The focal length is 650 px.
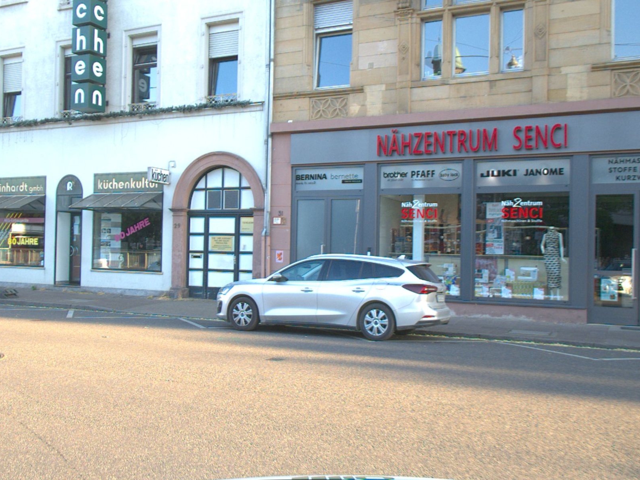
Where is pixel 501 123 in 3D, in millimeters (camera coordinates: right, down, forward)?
(4143, -2551, 14853)

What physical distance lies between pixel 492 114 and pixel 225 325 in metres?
7.53

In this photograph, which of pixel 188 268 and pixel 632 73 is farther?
pixel 188 268

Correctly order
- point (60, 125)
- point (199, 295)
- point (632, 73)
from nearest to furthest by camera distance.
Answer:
point (632, 73) → point (199, 295) → point (60, 125)

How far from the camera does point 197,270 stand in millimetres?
18594

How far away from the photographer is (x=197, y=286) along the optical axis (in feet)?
61.0

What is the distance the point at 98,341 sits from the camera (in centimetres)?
1032

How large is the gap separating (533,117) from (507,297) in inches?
154

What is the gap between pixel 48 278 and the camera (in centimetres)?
2074

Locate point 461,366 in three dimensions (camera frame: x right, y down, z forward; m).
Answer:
(1.84, 1.57, 8.48)

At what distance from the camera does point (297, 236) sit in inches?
673

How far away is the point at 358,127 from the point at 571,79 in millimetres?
5033

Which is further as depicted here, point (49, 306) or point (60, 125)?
point (60, 125)

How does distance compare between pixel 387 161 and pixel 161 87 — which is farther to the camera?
pixel 161 87

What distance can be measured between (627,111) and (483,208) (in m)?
5.21

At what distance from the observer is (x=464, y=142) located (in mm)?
15176

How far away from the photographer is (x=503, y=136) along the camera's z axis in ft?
48.6

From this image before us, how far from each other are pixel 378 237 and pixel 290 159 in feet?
10.4

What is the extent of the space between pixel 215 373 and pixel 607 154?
10.3 metres

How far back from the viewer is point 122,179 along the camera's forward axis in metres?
19.5

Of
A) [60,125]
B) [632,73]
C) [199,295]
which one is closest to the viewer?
[632,73]

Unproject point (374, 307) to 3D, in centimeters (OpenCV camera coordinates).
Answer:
(96, 114, 1142)

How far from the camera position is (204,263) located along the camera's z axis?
60.9ft
